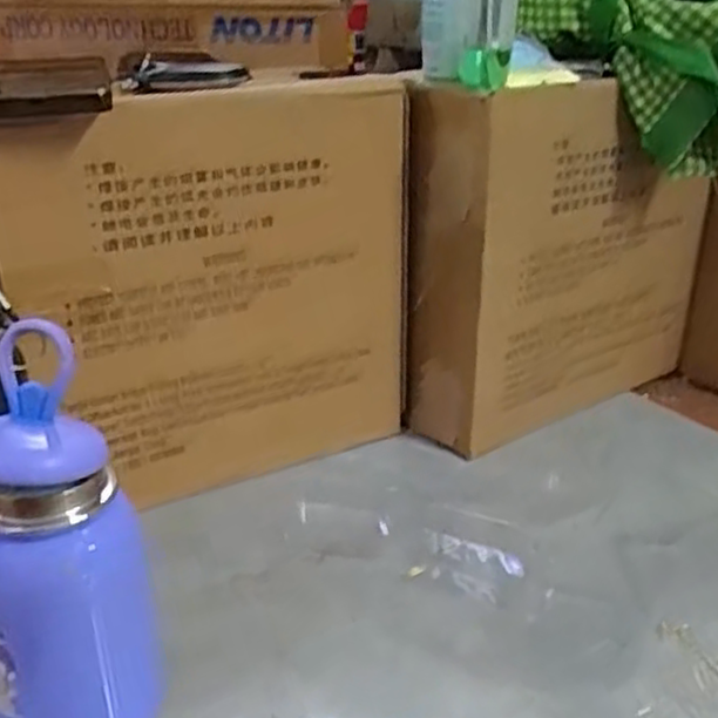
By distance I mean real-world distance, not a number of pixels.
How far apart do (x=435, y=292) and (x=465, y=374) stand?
65mm

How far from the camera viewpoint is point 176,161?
1.733 ft

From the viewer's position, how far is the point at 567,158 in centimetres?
61.7

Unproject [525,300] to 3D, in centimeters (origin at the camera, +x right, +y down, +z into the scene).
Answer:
(12.4, -4.4, 64.9)

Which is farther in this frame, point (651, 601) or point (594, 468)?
point (594, 468)

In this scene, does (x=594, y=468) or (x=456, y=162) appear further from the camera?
(x=594, y=468)

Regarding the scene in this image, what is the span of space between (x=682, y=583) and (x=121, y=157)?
42.3cm

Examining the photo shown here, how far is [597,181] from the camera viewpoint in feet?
2.127

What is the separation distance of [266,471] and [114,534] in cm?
26.5

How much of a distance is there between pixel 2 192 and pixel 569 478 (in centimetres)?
42.7

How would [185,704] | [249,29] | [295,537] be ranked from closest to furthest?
1. [185,704]
2. [295,537]
3. [249,29]

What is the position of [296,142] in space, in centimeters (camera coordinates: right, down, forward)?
(-4.1, -14.1, 56.4)

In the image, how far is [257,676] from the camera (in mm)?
461

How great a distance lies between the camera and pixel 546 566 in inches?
21.63

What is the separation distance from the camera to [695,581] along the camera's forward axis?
53.4 centimetres

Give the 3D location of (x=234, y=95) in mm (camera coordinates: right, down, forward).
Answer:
(-78, -165, 541)

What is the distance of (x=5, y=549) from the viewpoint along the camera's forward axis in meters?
0.360

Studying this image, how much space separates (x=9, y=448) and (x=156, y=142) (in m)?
0.237

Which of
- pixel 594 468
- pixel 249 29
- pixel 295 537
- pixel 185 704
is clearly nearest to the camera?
pixel 185 704

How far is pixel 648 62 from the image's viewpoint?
0.614 meters

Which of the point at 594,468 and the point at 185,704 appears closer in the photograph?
the point at 185,704

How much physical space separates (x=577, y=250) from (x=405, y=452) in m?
0.205

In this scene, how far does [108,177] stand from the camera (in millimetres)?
511
